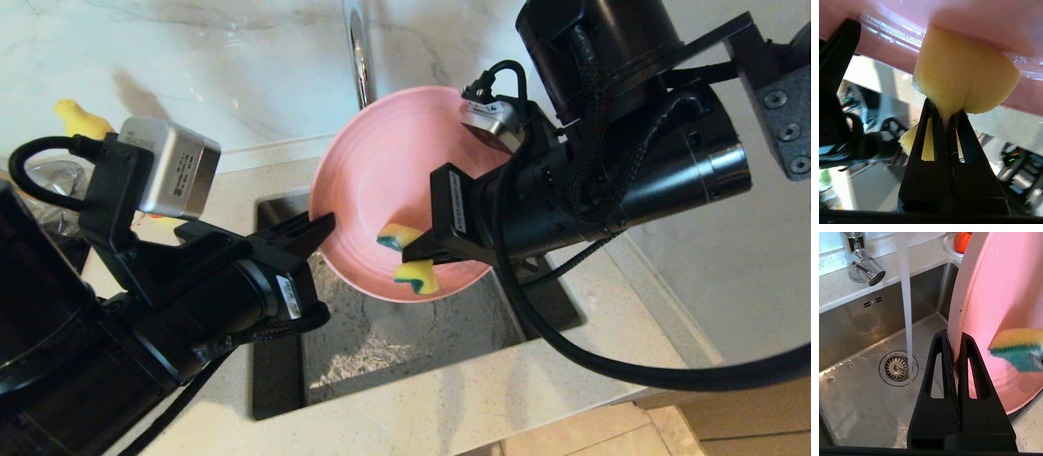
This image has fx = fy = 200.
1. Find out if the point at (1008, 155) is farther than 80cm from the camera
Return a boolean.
True
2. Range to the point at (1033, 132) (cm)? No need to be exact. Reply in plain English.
Estimated at 31cm.
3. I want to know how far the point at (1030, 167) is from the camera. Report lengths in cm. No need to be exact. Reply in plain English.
About 104cm.
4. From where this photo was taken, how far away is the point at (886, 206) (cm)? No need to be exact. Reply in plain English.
The point at (886, 206) sits about 172cm away.
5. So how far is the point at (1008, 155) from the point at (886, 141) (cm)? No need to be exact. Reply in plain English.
~85cm
